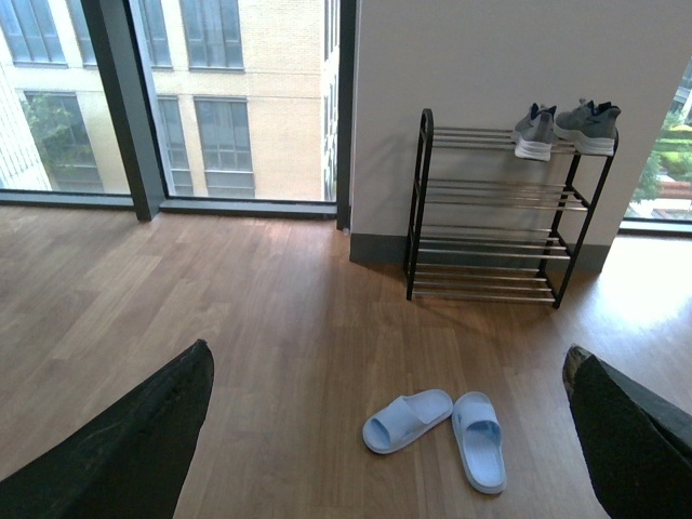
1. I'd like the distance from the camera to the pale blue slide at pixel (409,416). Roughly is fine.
86 centimeters, roughly.
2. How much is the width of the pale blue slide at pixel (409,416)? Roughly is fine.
About 8 centimeters, judging by the image.
